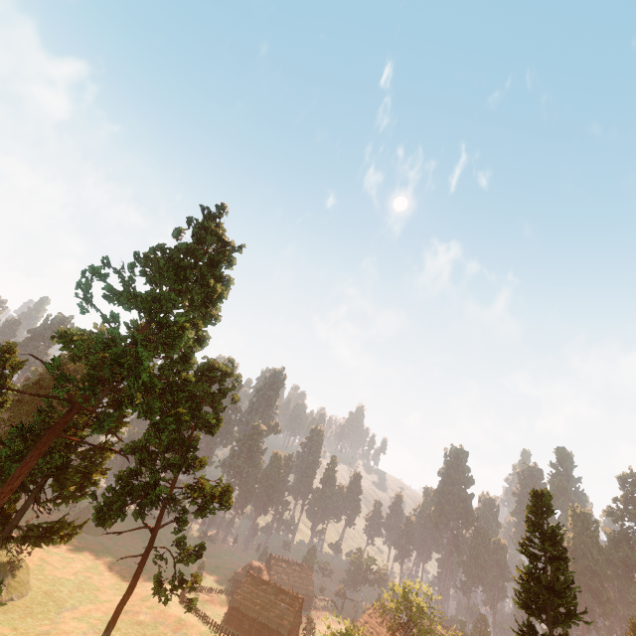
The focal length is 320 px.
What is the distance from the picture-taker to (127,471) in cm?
2600

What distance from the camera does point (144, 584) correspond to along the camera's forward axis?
59.0m

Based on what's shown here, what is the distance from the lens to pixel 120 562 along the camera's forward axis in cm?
6438

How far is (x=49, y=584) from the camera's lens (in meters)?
47.4

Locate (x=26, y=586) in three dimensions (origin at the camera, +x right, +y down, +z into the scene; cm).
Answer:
(-3990, 3677, 4350)

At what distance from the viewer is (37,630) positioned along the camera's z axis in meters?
37.7

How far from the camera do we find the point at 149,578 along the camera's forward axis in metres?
62.6

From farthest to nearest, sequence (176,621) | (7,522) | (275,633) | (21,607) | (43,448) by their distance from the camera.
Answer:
(275,633) → (176,621) → (21,607) → (7,522) → (43,448)

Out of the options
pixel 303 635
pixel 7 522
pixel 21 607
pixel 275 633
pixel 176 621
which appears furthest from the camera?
pixel 303 635

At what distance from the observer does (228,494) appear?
29266 mm

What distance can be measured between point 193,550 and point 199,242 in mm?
28232

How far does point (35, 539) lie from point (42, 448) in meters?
9.82

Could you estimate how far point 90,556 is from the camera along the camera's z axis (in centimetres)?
6125

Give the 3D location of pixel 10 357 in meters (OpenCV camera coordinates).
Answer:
(-31.16, 3.98, 32.22)

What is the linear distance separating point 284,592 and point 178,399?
5827cm

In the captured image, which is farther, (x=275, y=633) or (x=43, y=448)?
(x=275, y=633)

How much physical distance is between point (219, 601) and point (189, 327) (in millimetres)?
70198

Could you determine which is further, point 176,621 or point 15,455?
point 176,621

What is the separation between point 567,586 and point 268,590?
188ft

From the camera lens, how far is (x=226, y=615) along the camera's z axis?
196 feet

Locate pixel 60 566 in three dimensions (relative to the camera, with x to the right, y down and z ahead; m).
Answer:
(-43.31, 41.81, 53.41)

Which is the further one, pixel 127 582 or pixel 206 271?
pixel 127 582

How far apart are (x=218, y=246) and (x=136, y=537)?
276ft
